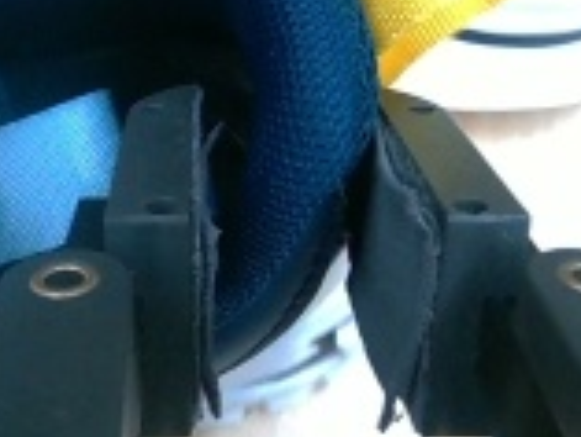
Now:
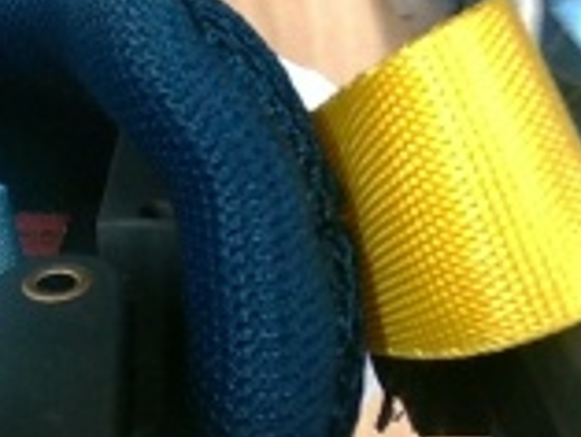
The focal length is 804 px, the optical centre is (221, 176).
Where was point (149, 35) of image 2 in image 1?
moved
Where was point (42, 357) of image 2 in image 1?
on the gripper
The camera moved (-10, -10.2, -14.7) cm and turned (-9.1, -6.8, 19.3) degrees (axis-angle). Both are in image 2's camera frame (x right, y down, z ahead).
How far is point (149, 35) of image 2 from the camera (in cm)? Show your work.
Match in image 1: it moved, so can't triangulate
Depth ≈ 8.1 cm
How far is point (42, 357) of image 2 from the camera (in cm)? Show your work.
Match in image 1: it moves with the camera, so can't triangulate
Depth ≈ 6.7 cm
